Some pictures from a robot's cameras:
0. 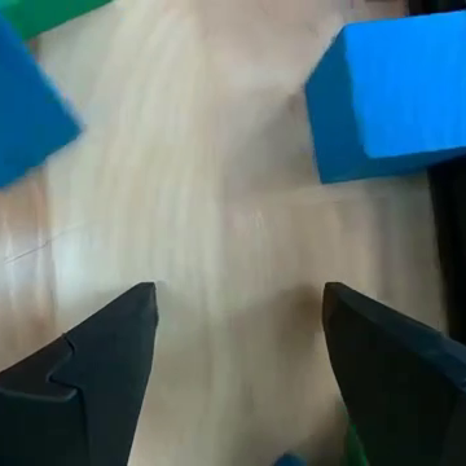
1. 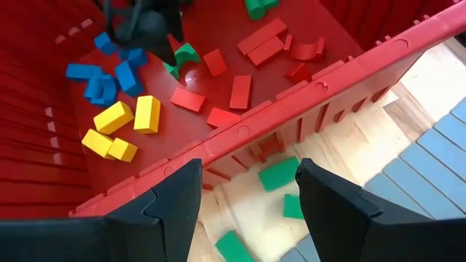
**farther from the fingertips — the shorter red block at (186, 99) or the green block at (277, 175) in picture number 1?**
The shorter red block.

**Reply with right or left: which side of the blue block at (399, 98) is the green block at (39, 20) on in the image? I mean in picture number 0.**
Left.

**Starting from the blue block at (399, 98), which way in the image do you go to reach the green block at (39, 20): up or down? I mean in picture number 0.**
Up.

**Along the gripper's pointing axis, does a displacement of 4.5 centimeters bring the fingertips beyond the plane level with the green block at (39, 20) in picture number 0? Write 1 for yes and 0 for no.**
1

